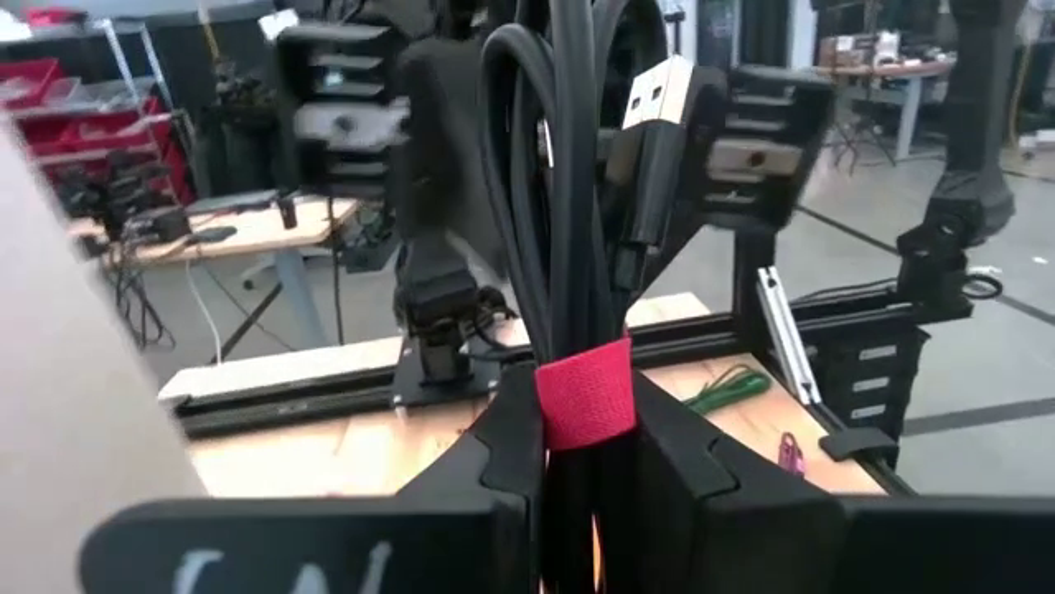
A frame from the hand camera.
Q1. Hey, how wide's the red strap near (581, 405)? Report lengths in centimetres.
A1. My estimate is 1.5 centimetres.

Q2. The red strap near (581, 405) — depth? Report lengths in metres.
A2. The depth is 0.084 metres.

